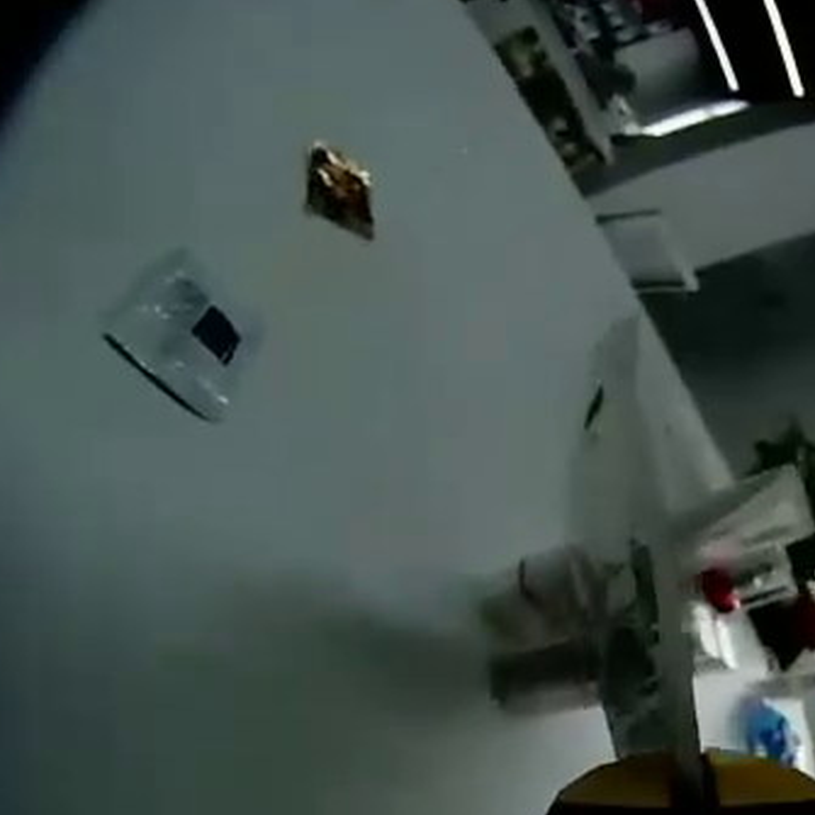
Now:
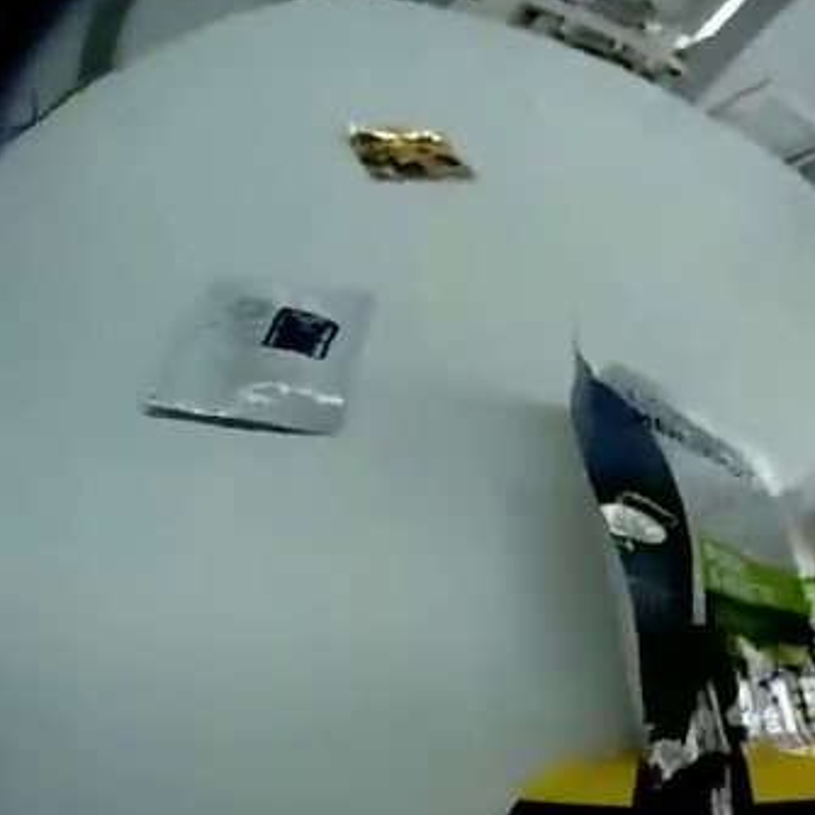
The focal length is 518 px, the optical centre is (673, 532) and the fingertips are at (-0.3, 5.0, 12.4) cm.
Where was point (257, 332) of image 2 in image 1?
[189, 317]
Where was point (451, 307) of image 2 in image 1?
[312, 356]
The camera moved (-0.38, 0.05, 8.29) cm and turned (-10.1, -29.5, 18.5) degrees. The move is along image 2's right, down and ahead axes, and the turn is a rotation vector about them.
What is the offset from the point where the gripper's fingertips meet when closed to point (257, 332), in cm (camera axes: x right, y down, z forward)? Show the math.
Same point in image 1: (189, 317)
Lens distortion: too large to triangulate
Depth by eye ≈ 11.2 cm
Right of the camera ≈ -12.9 cm
Down from the camera ≈ -6.2 cm
From the fingertips = (right, down, depth) − fingertips = (-12.9, -6.2, 11.2) − (-0.3, 5.0, 12.4) = (-12.6, -11.2, -1.2) cm
If I closed now, would that point be between the fingertips? no
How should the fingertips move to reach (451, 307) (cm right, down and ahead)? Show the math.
Same point in image 1: (312, 356)
Lens distortion: too large to triangulate
Depth by eye ≈ 16.2 cm
Right of the camera ≈ -8.0 cm
Down from the camera ≈ -8.1 cm
From the fingertips = (right, down, depth) − fingertips = (-8.0, -8.1, 16.2) − (-0.3, 5.0, 12.4) = (-7.7, -13.1, 3.8) cm
If I closed now, would that point be between the fingertips? no
